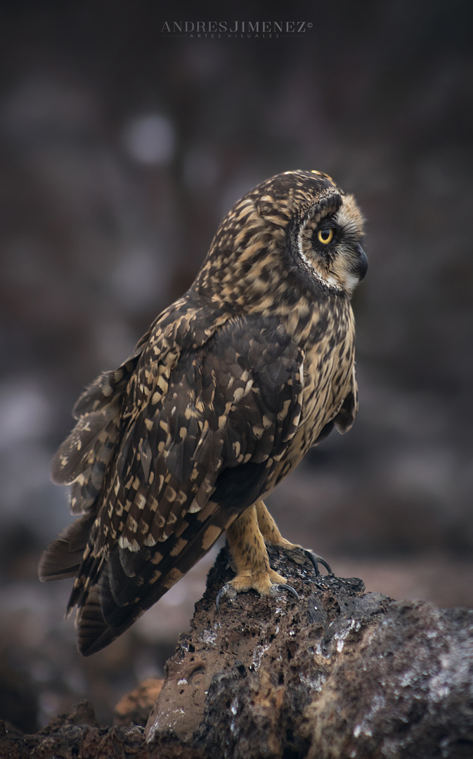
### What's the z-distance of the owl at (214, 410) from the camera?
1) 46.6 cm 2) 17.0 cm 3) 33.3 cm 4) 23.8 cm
1

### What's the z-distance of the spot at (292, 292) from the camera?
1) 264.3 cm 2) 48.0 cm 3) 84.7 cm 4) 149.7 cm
2

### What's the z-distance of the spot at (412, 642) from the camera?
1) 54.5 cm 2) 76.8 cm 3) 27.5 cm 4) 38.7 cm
4

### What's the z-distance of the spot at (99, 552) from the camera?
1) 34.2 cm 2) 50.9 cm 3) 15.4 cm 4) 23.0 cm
2

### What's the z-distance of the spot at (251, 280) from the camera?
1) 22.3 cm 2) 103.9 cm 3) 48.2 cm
3

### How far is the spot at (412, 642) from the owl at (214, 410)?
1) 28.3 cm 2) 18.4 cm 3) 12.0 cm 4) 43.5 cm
2

